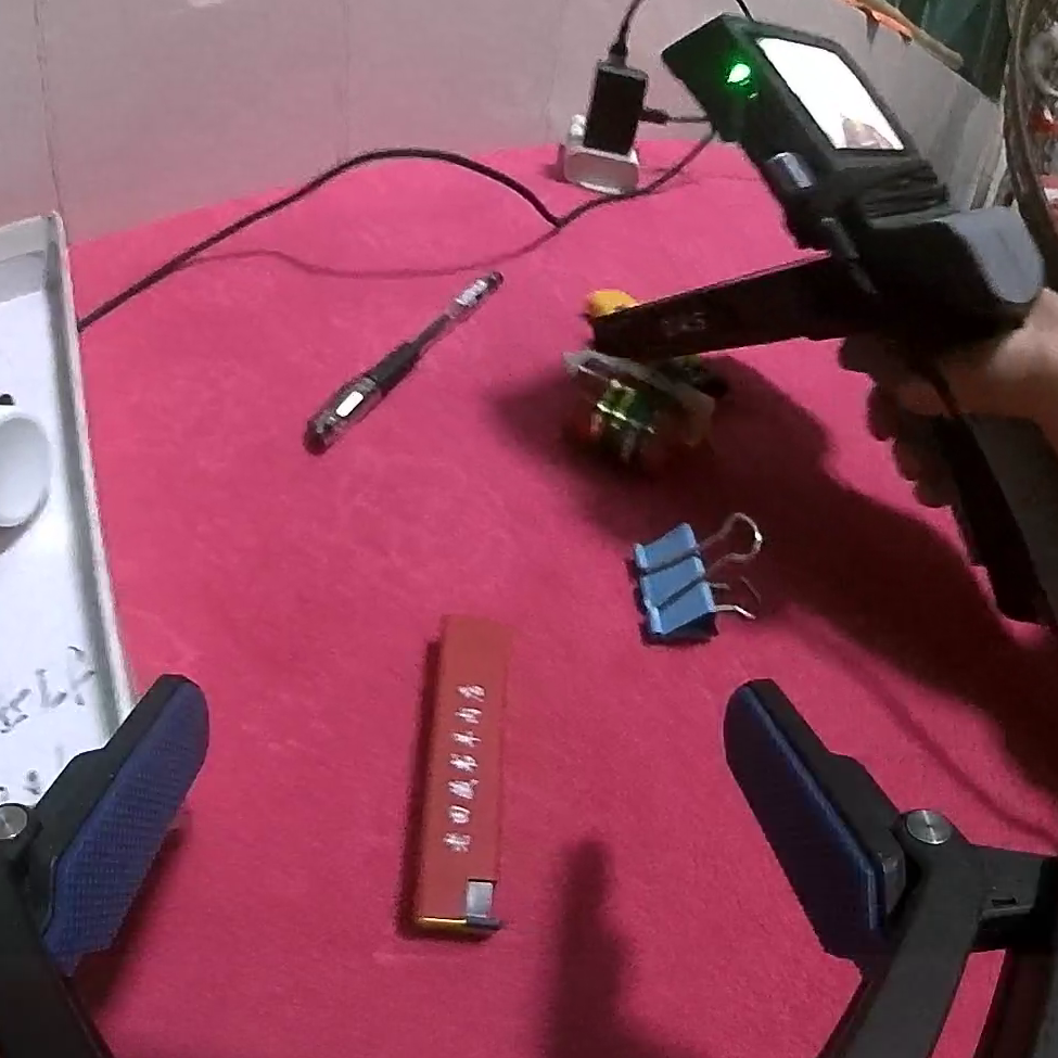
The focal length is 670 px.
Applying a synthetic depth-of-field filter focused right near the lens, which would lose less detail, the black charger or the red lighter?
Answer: The red lighter
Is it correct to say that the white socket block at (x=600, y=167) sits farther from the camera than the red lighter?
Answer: Yes
